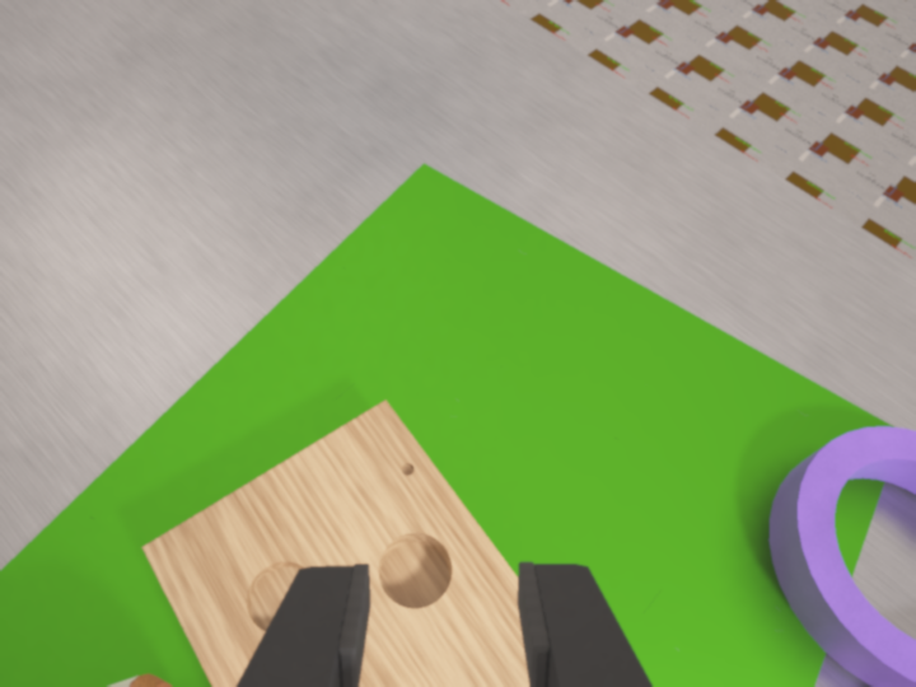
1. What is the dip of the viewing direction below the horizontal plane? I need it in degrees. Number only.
59
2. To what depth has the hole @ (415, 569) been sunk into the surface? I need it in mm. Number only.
15
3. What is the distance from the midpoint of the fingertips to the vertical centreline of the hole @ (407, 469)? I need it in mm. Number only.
74
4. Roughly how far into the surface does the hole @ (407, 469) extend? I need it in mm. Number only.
3
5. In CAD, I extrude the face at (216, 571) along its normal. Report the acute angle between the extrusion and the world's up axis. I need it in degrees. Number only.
0
